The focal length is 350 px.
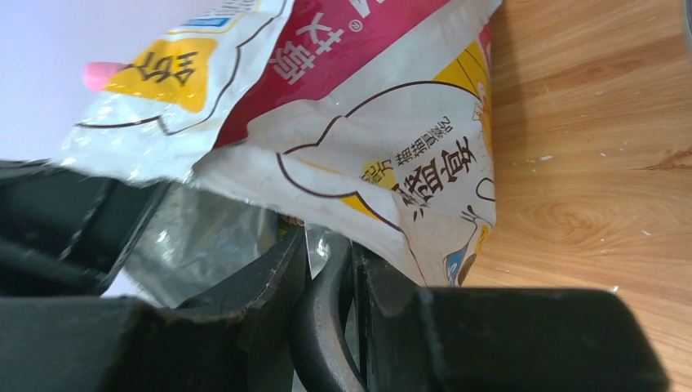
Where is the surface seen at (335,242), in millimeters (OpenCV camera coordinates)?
(-3, 19, 135)

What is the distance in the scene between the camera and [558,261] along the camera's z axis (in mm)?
256

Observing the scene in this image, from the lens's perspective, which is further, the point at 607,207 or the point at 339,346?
the point at 607,207

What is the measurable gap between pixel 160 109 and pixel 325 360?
138 millimetres

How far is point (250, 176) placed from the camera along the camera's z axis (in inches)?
5.18

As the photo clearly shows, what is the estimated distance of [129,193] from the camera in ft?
0.583

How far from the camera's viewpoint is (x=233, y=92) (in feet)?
0.485

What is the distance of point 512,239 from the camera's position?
29.0cm

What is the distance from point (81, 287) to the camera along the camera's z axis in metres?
0.167

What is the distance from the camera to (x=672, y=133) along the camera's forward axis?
0.195m

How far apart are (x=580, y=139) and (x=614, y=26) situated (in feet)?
0.232

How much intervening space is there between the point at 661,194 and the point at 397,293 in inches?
8.35

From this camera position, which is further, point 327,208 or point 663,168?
point 663,168

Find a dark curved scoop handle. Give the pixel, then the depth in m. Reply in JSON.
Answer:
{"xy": [322, 327], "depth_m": 0.090}

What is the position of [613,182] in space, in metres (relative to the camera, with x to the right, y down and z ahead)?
(0.174, -0.007, 0.222)

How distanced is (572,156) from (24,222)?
322 mm

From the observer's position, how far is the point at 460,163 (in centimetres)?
19.9

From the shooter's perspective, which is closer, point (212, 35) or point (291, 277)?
point (291, 277)
